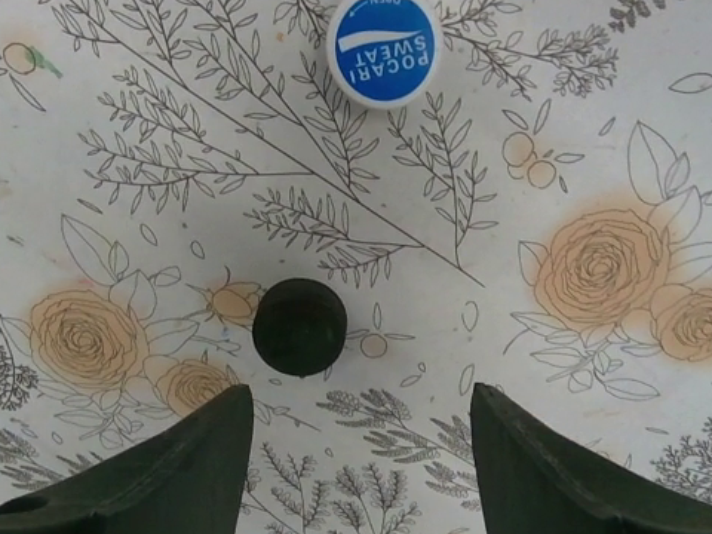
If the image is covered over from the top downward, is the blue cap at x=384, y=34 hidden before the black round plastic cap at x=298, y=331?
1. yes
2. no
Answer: 1
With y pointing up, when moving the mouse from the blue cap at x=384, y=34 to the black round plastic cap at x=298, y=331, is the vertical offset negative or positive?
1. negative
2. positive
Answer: 1
